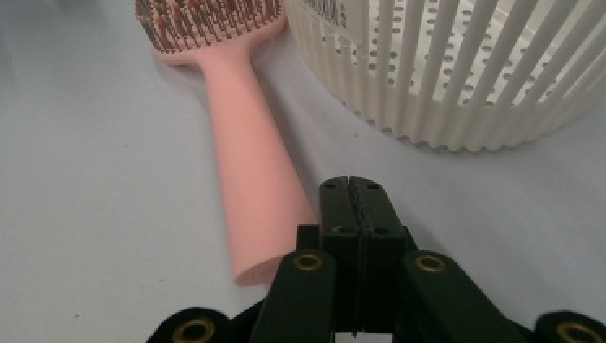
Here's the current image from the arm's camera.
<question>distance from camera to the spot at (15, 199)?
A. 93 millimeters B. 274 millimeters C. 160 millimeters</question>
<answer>C</answer>
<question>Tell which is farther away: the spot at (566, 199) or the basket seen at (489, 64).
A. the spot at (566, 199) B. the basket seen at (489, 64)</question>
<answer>A</answer>
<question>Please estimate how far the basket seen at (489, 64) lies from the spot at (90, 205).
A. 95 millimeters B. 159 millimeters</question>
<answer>B</answer>
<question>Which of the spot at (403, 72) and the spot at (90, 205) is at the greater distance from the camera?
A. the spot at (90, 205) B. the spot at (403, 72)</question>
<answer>A</answer>
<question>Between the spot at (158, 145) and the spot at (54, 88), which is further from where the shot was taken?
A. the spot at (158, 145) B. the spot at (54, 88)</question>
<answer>B</answer>
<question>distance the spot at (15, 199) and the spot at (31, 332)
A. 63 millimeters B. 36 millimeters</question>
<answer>A</answer>
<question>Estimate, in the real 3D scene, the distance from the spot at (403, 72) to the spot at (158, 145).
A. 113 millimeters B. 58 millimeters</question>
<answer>A</answer>
